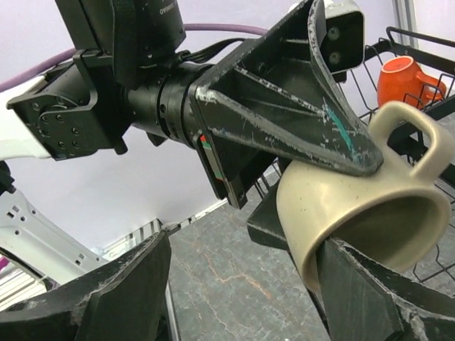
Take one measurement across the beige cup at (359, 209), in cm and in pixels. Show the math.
Real size ~ 7.5 cm
Opposite edges: (291, 252), (454, 150)
Size in the image = sqrt((454 - 291)**2 + (252 - 150)**2) = 192 px
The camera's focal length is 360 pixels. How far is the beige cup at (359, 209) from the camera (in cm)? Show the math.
Depth = focal length * real size / size in the image = 360 * 7.5 / 192 = 14.1 cm
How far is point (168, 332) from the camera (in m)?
0.61
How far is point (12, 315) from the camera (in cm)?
6.0
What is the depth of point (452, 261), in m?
0.47
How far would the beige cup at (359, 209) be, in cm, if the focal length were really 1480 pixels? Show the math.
Depth = focal length * real size / size in the image = 1480 * 7.5 / 192 = 57.8 cm
